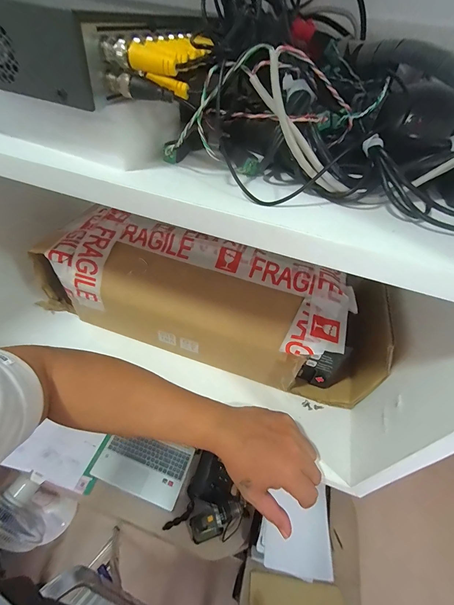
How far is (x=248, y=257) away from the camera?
0.399m

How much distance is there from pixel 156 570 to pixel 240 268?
6.116ft

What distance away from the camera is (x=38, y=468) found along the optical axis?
1100 millimetres

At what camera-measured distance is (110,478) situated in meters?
1.100

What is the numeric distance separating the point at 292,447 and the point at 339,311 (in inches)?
6.80

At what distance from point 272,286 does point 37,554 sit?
2.137 m

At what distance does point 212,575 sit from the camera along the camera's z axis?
58.53 inches

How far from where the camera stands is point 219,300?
376 mm

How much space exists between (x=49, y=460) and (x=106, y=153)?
4.381ft

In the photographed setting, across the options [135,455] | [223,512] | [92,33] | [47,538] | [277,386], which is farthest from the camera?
[47,538]

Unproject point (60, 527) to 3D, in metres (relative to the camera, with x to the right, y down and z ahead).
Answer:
(-0.949, 1.281, 1.587)

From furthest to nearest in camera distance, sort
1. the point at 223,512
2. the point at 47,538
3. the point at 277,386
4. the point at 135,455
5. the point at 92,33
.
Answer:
the point at 47,538 → the point at 135,455 → the point at 223,512 → the point at 277,386 → the point at 92,33

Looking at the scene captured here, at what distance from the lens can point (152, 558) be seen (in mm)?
1500

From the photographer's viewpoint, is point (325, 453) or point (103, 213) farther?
point (103, 213)

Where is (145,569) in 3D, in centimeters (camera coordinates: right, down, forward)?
(-42.9, 140.7, 147.9)

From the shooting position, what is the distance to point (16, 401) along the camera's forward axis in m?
0.259

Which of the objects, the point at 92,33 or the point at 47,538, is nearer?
the point at 92,33

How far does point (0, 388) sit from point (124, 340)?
0.212 meters

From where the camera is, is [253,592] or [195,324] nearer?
[195,324]

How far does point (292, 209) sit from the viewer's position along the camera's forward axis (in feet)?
0.648

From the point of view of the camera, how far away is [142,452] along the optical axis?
3.849ft

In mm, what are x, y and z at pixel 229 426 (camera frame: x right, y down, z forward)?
(2, 148, 338)

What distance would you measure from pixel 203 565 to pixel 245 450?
5.674ft
